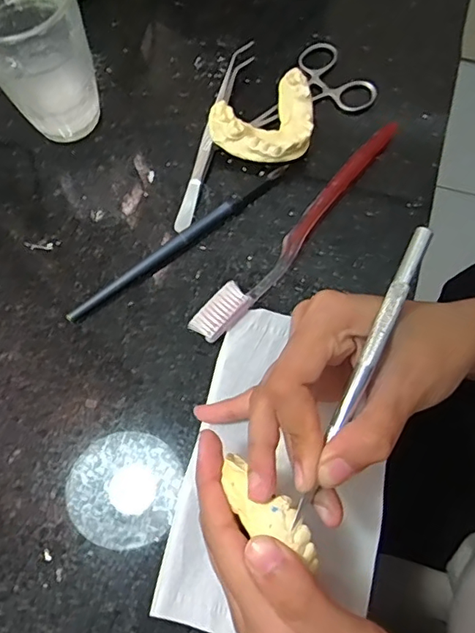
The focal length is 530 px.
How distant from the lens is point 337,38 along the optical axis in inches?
15.34

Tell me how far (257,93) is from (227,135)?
60mm

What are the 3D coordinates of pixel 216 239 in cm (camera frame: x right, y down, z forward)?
(-1.3, -4.9, 33.5)

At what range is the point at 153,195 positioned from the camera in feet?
1.146

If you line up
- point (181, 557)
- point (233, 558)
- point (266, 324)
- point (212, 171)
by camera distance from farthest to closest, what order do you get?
point (212, 171) → point (266, 324) → point (181, 557) → point (233, 558)

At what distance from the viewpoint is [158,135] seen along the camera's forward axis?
365 mm

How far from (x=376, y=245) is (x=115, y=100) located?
8.24 inches

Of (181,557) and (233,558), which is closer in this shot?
(233,558)

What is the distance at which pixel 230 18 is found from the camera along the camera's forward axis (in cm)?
41.9

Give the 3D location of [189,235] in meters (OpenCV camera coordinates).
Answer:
(-0.030, -0.051, 0.330)

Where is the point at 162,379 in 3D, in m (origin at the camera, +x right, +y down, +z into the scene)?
(-0.043, 0.037, 0.305)

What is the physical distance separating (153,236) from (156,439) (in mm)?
129

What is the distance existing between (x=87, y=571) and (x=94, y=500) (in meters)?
0.035

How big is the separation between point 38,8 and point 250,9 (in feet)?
0.537

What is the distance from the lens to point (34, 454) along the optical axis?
11.55 inches

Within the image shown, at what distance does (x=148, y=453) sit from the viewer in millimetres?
291

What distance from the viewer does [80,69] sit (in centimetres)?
33.5

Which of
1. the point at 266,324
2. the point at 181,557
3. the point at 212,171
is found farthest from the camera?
the point at 212,171

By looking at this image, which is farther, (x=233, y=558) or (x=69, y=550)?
(x=69, y=550)

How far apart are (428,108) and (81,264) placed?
0.845 ft

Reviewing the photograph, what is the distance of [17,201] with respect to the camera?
1.152 ft

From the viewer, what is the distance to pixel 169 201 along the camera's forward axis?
1.136 feet

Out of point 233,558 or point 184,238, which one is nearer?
point 233,558
